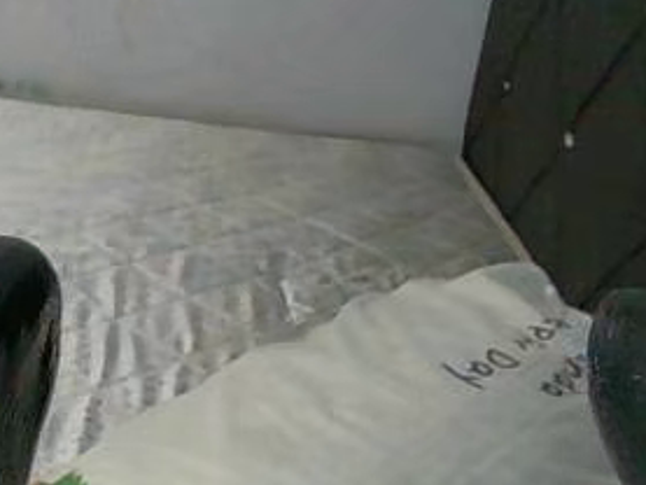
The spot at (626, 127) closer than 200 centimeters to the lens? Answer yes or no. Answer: yes
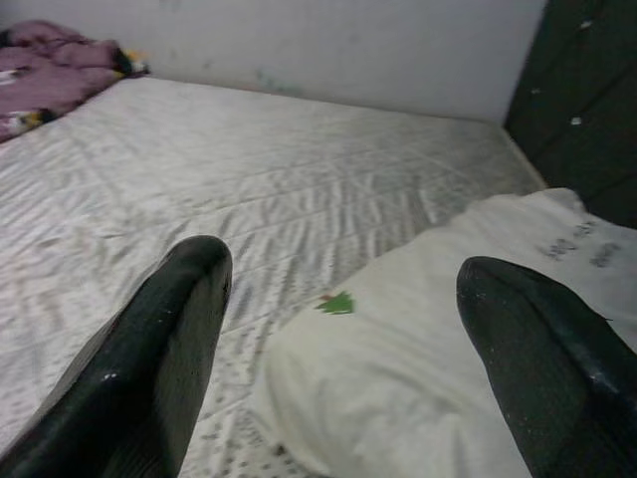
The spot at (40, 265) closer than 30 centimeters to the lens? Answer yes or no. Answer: no
